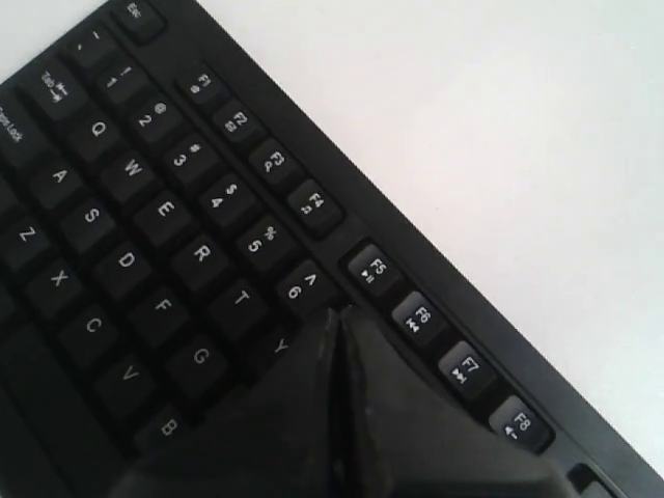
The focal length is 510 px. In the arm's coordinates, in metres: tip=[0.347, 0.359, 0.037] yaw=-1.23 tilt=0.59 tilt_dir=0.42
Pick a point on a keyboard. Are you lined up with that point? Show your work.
Keyboard: pixel (183, 217)
Spot straight below the gripper: (340, 366)
Offset right in the image: about -0.050 m
Offset up in the image: about 0.044 m
Image right, in the arm's axes = (cos(yaw), sin(yaw)) = (cos(-1.23), sin(-1.23)) = (0.334, -0.942)
Image up, in the arm's axes = (-sin(yaw), cos(yaw)) = (0.942, 0.334)
Move = offset right * image right + offset up * image up = -0.050 * (0.334, -0.942) + 0.044 * (0.942, 0.334) = (0.025, 0.062) m
New position = tip + move = (0.347, 0.359) + (0.025, 0.062) = (0.372, 0.421) m
Length of the move = sqrt(0.025^2 + 0.062^2) = 0.067 m
Lined up (within 0.02 m)? 0.067 >= 0.02, so no
